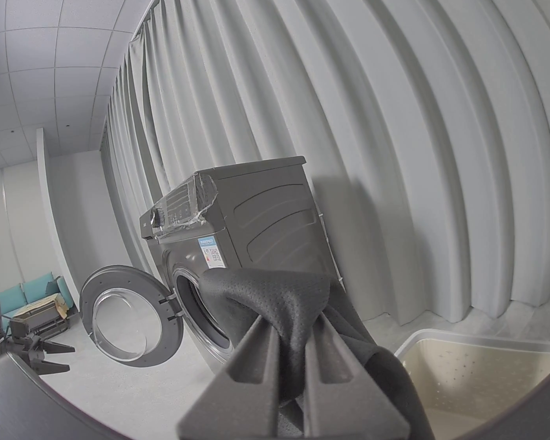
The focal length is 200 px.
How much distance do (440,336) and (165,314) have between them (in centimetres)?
88.9

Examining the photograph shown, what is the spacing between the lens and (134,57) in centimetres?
144.0

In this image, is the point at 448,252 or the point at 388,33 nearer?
the point at 388,33

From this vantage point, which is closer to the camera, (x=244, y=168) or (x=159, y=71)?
(x=244, y=168)

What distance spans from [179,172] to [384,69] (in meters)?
1.458

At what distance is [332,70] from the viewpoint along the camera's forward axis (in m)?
0.613

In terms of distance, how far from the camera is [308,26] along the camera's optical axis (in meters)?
0.583

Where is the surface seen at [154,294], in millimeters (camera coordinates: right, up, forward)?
(-464, -297, 715)

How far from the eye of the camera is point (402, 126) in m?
0.585

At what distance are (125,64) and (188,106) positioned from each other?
1378 millimetres

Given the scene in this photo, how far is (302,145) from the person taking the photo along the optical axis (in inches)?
31.40

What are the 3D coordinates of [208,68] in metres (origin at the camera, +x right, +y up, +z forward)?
(-0.411, 0.883, 0.983)

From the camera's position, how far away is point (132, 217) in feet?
7.550

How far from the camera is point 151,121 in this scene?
1.509m

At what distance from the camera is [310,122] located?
77.9 centimetres

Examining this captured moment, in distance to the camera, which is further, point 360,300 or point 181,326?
point 360,300

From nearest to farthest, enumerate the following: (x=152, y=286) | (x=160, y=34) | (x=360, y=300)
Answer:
1. (x=152, y=286)
2. (x=360, y=300)
3. (x=160, y=34)

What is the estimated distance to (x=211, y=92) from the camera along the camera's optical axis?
1.112 metres

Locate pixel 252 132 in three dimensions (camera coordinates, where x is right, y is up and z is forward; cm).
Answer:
(-12.4, 46.8, 102.7)

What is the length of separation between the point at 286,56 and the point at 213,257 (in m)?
0.869

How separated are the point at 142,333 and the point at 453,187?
4.211ft

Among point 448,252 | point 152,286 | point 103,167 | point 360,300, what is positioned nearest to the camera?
point 448,252

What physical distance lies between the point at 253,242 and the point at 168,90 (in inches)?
61.78
